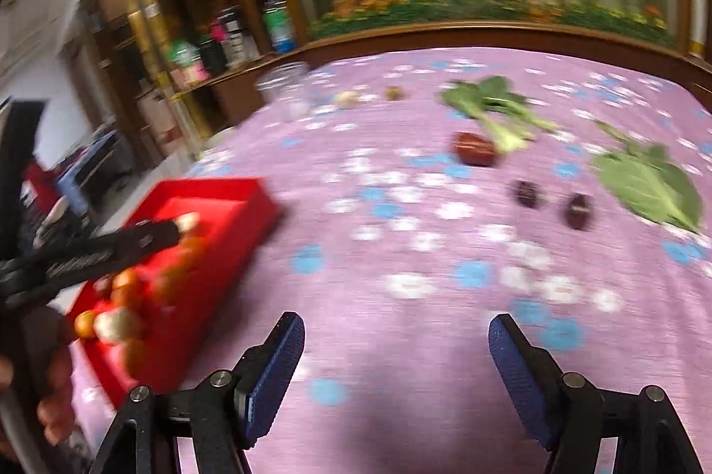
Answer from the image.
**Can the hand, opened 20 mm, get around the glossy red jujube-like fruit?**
No.

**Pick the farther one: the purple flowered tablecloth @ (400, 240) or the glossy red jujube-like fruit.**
glossy red jujube-like fruit

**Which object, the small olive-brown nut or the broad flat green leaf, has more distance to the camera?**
small olive-brown nut

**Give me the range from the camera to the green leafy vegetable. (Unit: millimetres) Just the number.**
351

